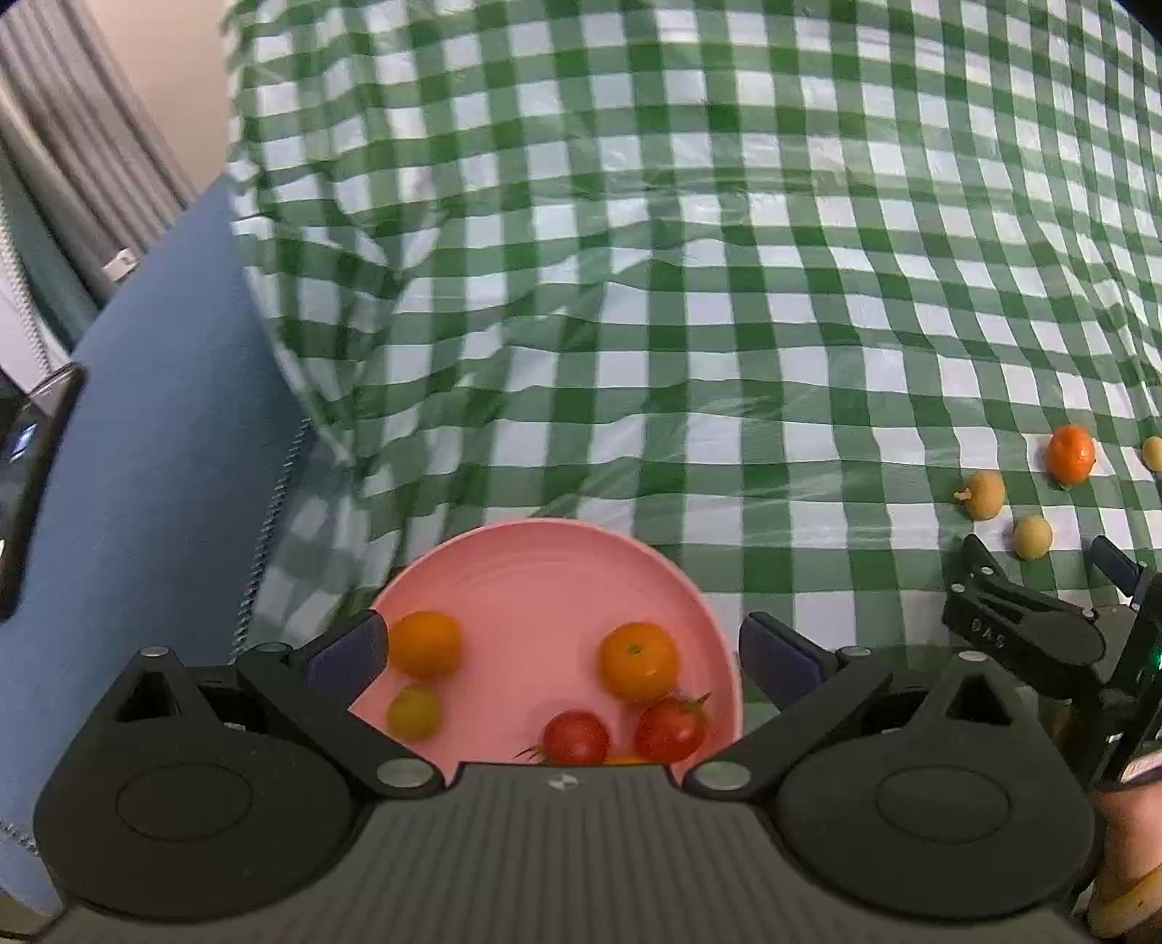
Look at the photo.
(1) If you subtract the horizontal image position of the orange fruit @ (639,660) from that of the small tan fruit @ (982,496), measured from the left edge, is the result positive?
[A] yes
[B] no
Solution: A
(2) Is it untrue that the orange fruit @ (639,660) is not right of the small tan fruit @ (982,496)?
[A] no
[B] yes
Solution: A
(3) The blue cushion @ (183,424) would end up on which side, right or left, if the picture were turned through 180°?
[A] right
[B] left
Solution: A
